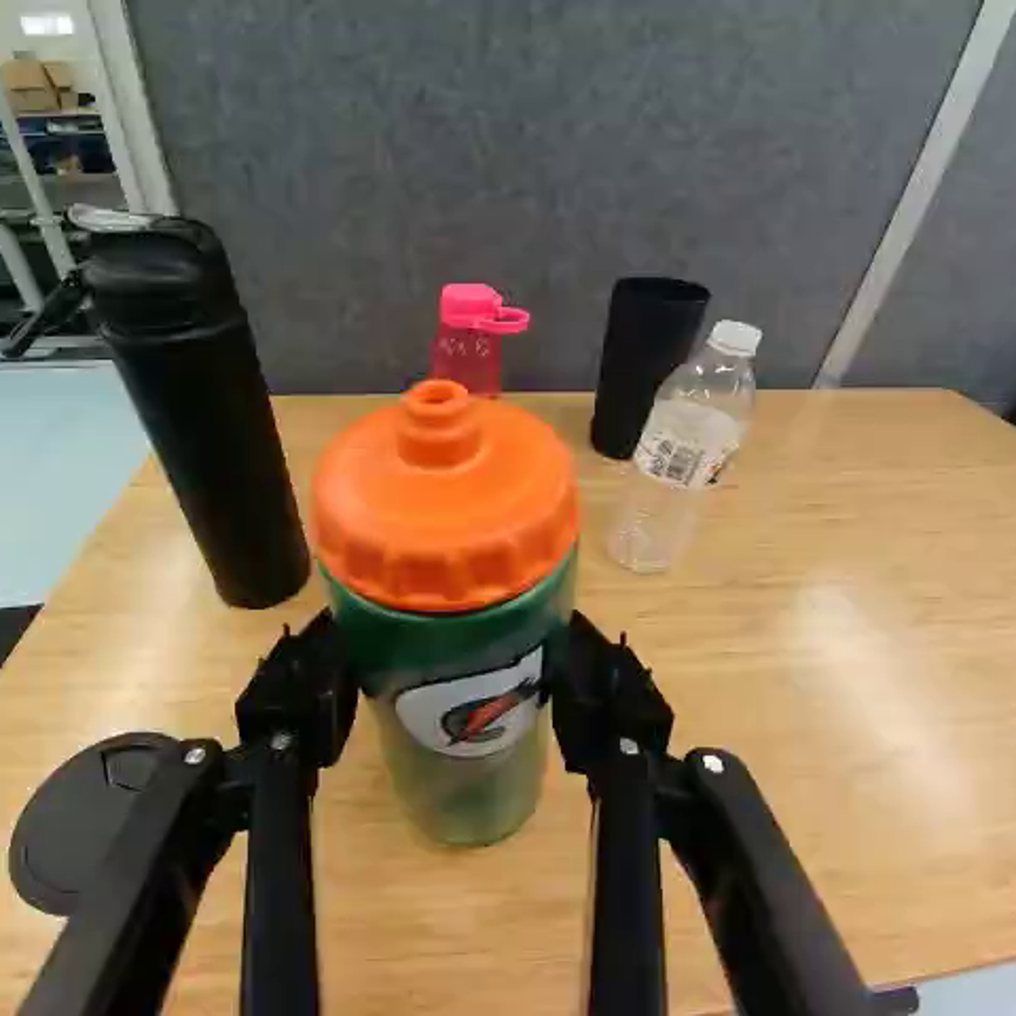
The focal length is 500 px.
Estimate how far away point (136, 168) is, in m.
0.47
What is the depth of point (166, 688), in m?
0.32
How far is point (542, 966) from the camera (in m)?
0.22
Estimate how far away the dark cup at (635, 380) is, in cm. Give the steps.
Actual span ≈ 18.0 cm
Edge pixels: (614, 458), (665, 277)
Span in the image = √((665 − 614)² + (458 − 277)²) = 188 px
Depth = focal length × actual span ÷ span in the image = 500 × 18.0 ÷ 188 = 47.9 cm
